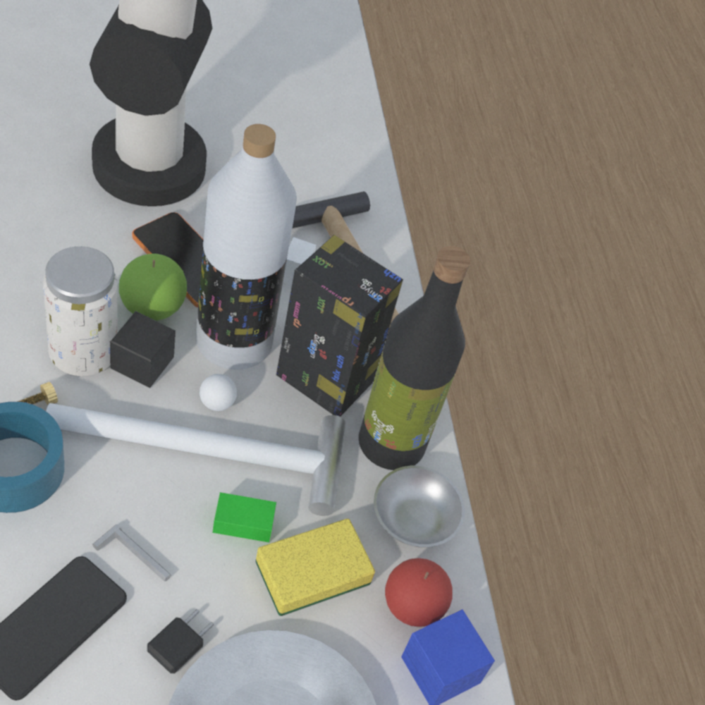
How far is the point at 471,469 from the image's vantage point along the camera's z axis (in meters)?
2.34

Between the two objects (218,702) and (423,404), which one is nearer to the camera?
(218,702)

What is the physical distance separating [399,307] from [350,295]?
0.25 metres

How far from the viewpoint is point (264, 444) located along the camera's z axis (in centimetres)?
121.9

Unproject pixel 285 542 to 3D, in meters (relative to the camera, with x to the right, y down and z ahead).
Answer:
(-0.067, 0.188, 1.149)

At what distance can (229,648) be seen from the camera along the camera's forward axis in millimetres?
1086

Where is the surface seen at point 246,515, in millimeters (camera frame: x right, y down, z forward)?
(-106, 163, 1164)

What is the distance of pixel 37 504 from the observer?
45.63 inches

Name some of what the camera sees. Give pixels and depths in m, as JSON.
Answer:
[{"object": "sponge", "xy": [314, 567], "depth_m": 1.138}, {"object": "phone", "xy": [54, 624], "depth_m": 1.082}]

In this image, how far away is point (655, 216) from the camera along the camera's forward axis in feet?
9.47

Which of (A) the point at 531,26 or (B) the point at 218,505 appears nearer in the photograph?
(B) the point at 218,505

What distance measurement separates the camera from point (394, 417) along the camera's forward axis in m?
1.18

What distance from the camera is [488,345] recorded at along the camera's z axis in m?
2.55

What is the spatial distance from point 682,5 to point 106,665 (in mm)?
3003

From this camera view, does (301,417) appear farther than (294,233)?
No

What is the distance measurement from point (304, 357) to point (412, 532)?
0.22 metres

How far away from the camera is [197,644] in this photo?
3.561ft

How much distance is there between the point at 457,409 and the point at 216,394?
1249mm
